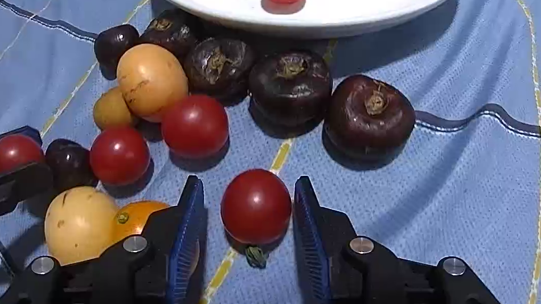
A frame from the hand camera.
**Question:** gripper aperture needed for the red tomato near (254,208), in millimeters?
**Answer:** 27 mm

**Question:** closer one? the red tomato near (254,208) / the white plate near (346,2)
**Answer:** the red tomato

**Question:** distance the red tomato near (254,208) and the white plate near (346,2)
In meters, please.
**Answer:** 0.148 m

